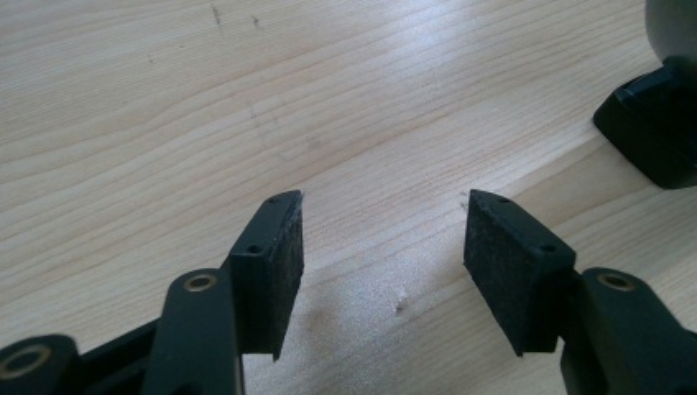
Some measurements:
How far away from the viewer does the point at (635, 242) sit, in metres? ~0.132 m
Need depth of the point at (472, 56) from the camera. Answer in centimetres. ~18.6 cm
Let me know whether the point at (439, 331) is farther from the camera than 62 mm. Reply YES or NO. YES
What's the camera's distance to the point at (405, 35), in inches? ~7.8 in
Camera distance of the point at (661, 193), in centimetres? ~14.1 cm
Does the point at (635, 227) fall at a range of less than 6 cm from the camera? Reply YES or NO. NO
